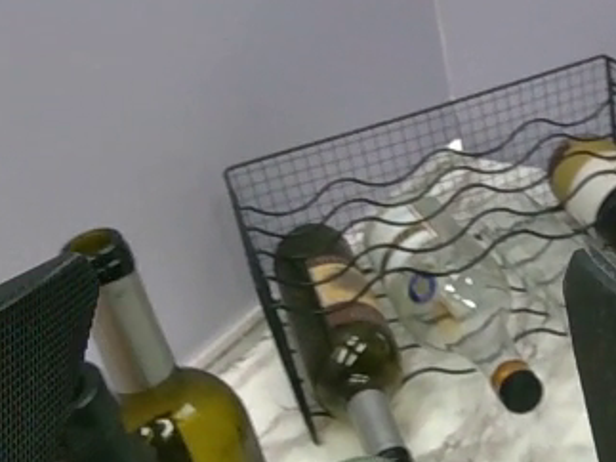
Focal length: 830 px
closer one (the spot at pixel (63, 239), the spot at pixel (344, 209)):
The spot at pixel (63, 239).
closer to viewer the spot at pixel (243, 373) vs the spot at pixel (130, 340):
The spot at pixel (130, 340).
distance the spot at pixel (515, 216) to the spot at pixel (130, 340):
52.4 cm.
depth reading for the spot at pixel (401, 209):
70.7 cm.
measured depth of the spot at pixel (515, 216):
79.8 cm.
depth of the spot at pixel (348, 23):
81.9 cm.
